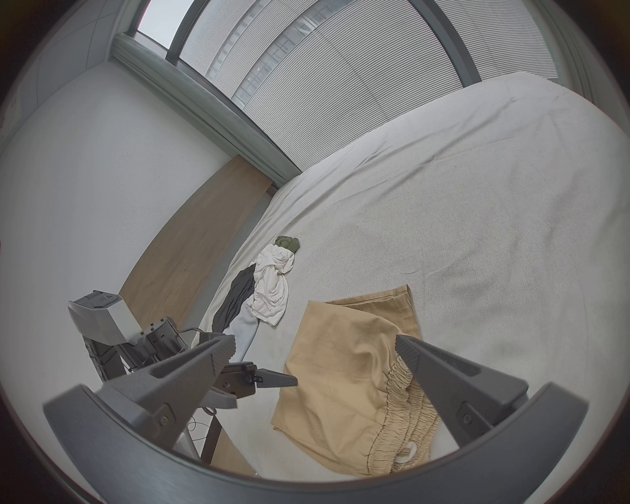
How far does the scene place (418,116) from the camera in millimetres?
556

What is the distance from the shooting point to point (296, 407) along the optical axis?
200mm

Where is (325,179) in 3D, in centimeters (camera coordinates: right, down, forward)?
(5.4, -35.2, 78.0)

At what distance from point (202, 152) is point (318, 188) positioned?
1068mm

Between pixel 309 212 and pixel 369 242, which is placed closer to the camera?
pixel 369 242

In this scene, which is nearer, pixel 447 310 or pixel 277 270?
pixel 447 310

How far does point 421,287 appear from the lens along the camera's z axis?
228mm

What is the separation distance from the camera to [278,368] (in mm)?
319

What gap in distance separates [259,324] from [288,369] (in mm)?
255

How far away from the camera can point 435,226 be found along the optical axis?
26.3 cm

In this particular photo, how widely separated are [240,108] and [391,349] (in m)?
1.64

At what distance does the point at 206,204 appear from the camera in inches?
38.81

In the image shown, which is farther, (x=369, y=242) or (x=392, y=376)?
(x=369, y=242)

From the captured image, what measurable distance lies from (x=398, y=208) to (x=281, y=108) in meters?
1.18

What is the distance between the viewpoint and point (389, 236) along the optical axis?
0.33 metres

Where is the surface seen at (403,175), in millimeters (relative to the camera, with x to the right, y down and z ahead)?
(240, -208, 401)

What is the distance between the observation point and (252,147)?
3.710ft

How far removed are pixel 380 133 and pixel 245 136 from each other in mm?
944

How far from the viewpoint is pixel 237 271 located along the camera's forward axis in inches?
33.70

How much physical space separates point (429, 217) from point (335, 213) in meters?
0.29

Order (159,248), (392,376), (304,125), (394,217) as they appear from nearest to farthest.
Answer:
(392,376) < (394,217) < (159,248) < (304,125)

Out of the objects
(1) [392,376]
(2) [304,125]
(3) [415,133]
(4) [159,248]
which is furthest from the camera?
(2) [304,125]

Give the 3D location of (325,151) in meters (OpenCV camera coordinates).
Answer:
(0.080, -0.743, 1.133)
